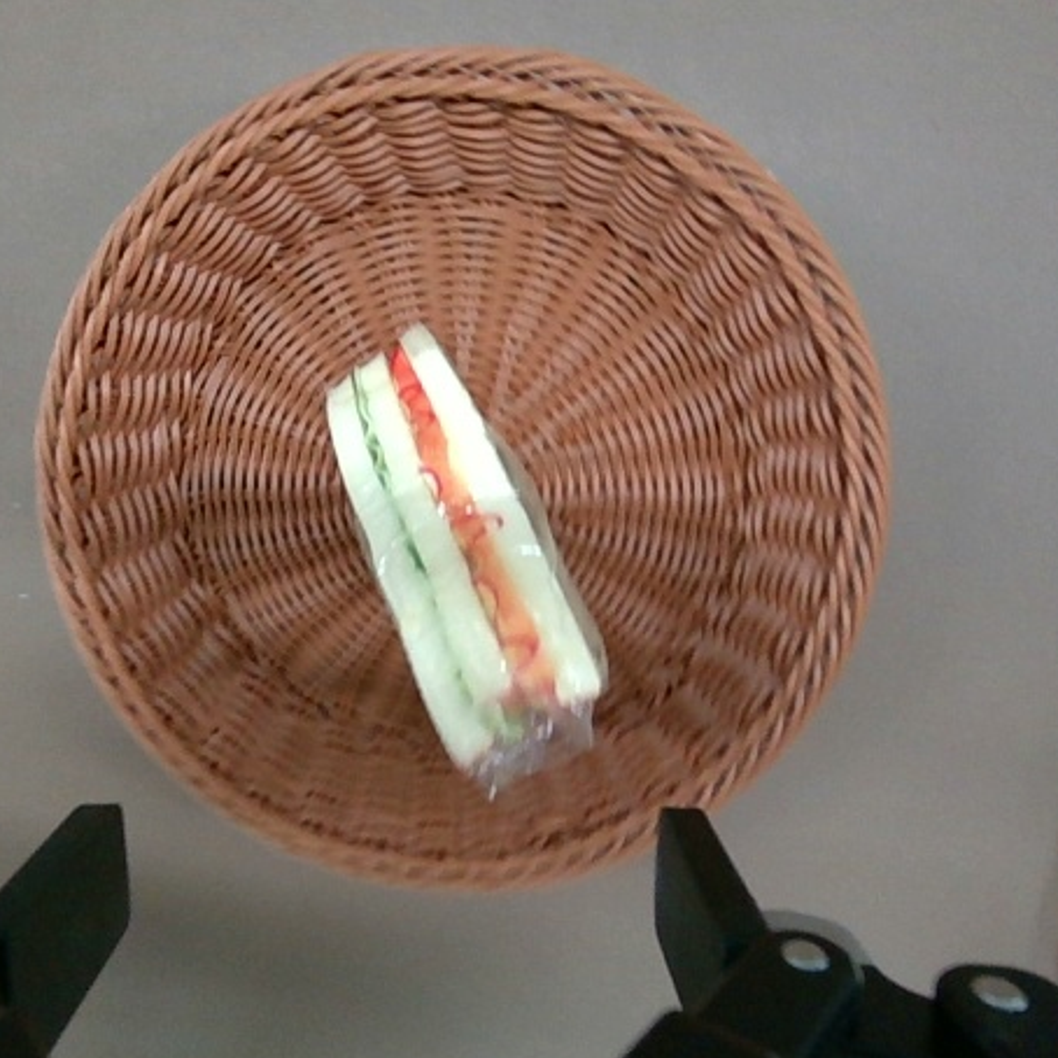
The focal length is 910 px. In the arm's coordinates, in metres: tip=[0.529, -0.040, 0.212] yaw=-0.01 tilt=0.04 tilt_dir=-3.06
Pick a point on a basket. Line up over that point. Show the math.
Basket: at (180, 311)
Going straight down, the gripper lands at: (433, 659)
Offset right in the picture ~ -0.096 m
Offset up in the picture ~ 0.104 m
Picture right, in the arm's axes = (cos(yaw), sin(yaw)) = (cos(-0.01), sin(-0.01)) = (1.000, -0.010)
Picture up, in the arm's axes = (-sin(yaw), cos(yaw)) = (0.010, 1.000)
Move = offset right * picture right + offset up * picture up = -0.096 * (1.000, -0.010) + 0.104 * (0.010, 1.000) = (-0.095, 0.105) m
New position = tip + move = (0.529, -0.040) + (-0.095, 0.105) = (0.434, 0.065) m
Length of the move = sqrt((-0.095)**2 + 0.105**2) = 0.142 m
Lined up before the move (within 0.02 m)? 0.142 >= 0.02, so no
